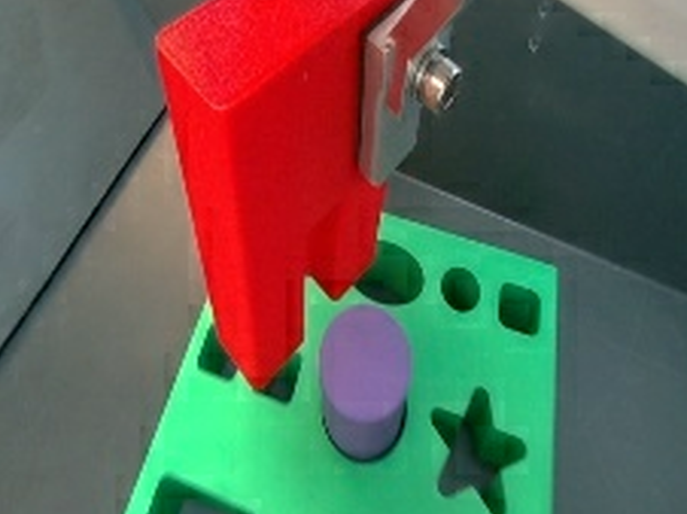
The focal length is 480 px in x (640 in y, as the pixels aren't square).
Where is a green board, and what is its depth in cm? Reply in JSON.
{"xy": [253, 482], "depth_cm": 27.4}
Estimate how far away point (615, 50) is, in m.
0.32
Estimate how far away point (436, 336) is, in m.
0.31
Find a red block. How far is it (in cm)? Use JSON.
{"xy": [262, 80], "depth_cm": 10.6}
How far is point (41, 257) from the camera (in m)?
0.39
